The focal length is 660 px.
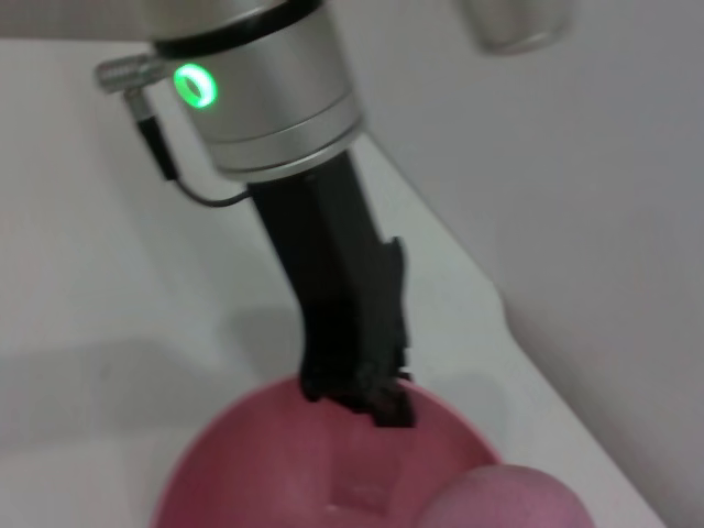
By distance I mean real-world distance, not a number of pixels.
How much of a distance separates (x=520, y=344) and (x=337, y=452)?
0.241 meters

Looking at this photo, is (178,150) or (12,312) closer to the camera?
(12,312)

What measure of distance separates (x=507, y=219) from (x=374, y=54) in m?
0.216

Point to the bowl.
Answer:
[275, 473]

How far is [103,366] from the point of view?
0.386 metres

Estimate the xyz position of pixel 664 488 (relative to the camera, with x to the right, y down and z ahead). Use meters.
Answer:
(0.206, 0.151, 0.453)

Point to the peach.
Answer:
(506, 501)

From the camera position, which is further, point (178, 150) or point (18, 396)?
point (178, 150)

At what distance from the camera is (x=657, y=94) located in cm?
42.1

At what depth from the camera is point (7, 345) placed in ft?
1.238

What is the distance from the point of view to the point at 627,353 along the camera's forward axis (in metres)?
0.472

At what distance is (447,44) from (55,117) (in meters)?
0.322

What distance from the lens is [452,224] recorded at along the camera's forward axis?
1.946 ft

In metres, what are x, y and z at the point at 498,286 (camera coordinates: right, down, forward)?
(0.117, 0.018, 0.559)

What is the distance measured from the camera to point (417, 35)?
0.582 meters

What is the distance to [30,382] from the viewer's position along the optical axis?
1.199 ft

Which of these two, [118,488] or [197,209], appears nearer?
[118,488]

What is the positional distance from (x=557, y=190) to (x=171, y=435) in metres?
0.317

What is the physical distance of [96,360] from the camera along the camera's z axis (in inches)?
15.26
